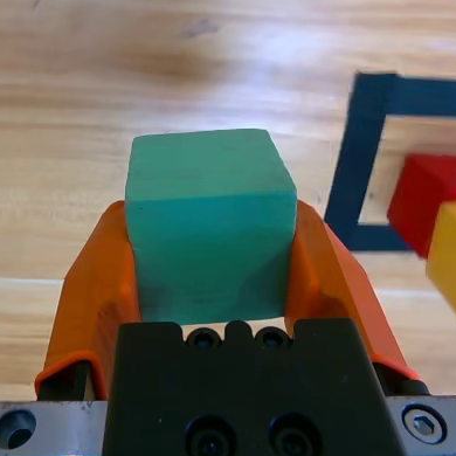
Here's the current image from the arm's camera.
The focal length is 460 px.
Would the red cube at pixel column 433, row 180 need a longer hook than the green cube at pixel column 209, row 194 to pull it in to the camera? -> yes
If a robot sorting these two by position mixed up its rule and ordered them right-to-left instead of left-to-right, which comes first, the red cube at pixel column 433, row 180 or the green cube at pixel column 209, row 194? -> the red cube
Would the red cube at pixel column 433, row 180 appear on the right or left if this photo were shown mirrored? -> left
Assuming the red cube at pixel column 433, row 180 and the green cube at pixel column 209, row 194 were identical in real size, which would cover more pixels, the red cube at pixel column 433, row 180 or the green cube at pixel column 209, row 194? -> the green cube
